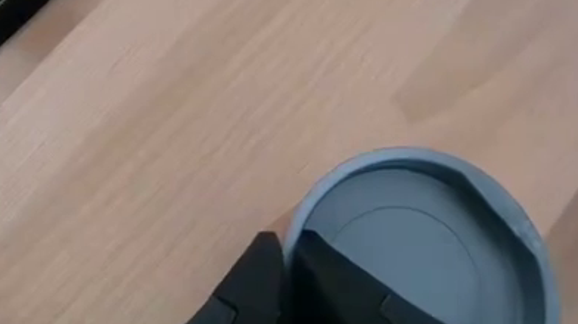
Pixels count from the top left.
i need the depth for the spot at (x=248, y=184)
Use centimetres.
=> Approximately 17.7 centimetres
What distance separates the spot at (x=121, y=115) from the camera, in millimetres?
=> Approximately 186 millimetres
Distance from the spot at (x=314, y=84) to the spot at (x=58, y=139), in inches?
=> Approximately 4.1 inches
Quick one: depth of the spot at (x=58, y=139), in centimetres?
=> Approximately 18.3 centimetres
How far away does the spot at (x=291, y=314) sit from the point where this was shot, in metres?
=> Approximately 0.100 metres
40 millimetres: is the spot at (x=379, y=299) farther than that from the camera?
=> Yes
